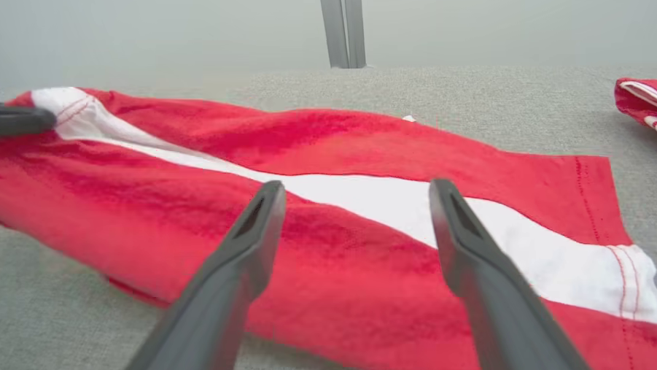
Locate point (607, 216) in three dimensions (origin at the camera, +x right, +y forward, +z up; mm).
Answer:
(160, 199, -18)

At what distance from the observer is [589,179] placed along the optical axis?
218mm

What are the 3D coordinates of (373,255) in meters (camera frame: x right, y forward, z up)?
(0.021, 0.168, -0.032)

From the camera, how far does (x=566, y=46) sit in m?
0.602

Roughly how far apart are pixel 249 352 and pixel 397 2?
2.033 ft

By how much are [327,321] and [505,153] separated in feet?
0.558

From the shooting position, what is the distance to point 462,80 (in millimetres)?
360

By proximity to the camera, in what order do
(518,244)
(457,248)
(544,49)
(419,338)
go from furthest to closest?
1. (544,49)
2. (518,244)
3. (419,338)
4. (457,248)

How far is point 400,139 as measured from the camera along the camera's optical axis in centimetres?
24.8

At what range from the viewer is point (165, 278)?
0.547ft

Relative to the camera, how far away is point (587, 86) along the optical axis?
0.325 m

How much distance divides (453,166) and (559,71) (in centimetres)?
23.3

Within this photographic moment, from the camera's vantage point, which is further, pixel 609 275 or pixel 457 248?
pixel 609 275

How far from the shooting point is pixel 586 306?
0.165m

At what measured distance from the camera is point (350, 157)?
23.5cm

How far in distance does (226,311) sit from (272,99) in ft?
1.026

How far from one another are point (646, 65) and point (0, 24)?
1256 millimetres

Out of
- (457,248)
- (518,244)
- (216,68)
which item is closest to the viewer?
(457,248)

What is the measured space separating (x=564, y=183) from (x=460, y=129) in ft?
0.303

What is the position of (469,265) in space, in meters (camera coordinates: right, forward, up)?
(0.031, 0.080, -0.018)

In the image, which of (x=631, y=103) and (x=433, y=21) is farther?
(x=433, y=21)

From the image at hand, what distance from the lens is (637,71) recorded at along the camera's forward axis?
0.344 m

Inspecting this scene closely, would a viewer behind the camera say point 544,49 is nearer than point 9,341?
No
